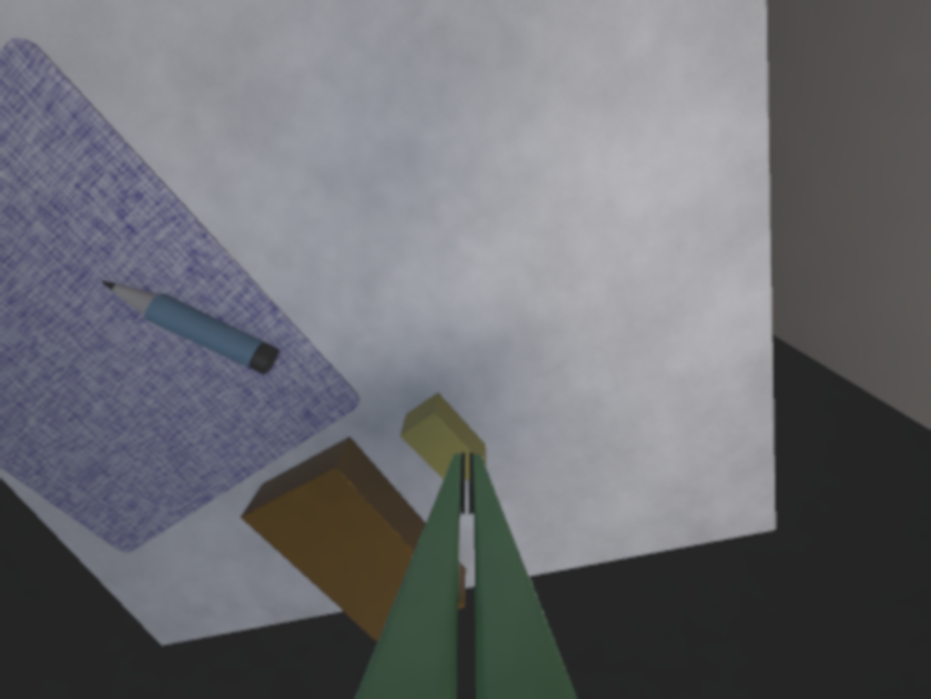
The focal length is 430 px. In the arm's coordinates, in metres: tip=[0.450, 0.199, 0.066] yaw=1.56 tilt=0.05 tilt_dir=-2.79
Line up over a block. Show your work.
Block: at (440, 434)
Going straight down, the gripper lands at: (471, 326)
Error right in the image ≈ -0.018 m
Error up in the image ≈ -0.062 m
Image right, in the arm's axes = (cos(yaw), sin(yaw)) = (cos(1.56), sin(1.56)) = (0.011, 1.000)
Image up, in the arm's axes = (-sin(yaw), cos(yaw)) = (-1.000, 0.011)
Move = error right * image right + error up * image up = -0.018 * (0.011, 1.000) + (-0.062) * (-1.000, 0.011) = (0.062, -0.019) m
New position = tip + move = (0.450, 0.199) + (0.062, -0.019) = (0.512, 0.180) m
Distance to move = sqrt(0.062^2 + (-0.019)^2) = 0.065 m
Already lined up (within 0.02 m)? 0.065 >= 0.02, so no
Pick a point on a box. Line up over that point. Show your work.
Box: at (342, 530)
Going straight down, the gripper lands at: (471, 326)
Error right in the image ≈ -0.087 m
Error up in the image ≈ -0.137 m
Image right, in the arm's axes = (cos(yaw), sin(yaw)) = (cos(1.56), sin(1.56)) = (0.011, 1.000)
Image up, in the arm's axes = (-sin(yaw), cos(yaw)) = (-1.000, 0.011)
Move = error right * image right + error up * image up = -0.087 * (0.011, 1.000) + (-0.137) * (-1.000, 0.011) = (0.136, -0.089) m
New position = tip + move = (0.450, 0.199) + (0.136, -0.089) = (0.586, 0.110) m
Distance to move = sqrt(0.136^2 + (-0.089)^2) = 0.163 m
Already lined up (within 0.02 m)? 0.163 >= 0.02, so no
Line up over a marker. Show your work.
Marker: at (199, 328)
Going straight down, the gripper lands at: (471, 326)
Error right in the image ≈ -0.158 m
Error up in the image ≈ 0.005 m
Image right, in the arm's axes = (cos(yaw), sin(yaw)) = (cos(1.56), sin(1.56)) = (0.011, 1.000)
Image up, in the arm's axes = (-sin(yaw), cos(yaw)) = (-1.000, 0.011)
Move = error right * image right + error up * image up = -0.158 * (0.011, 1.000) + 0.005 * (-1.000, 0.011) = (-0.007, -0.158) m
New position = tip + move = (0.450, 0.199) + (-0.007, -0.158) = (0.443, 0.041) m
Distance to move = sqrt((-0.007)^2 + (-0.158)^2) = 0.158 m
Already lined up (within 0.02 m)? 0.158 >= 0.02, so no
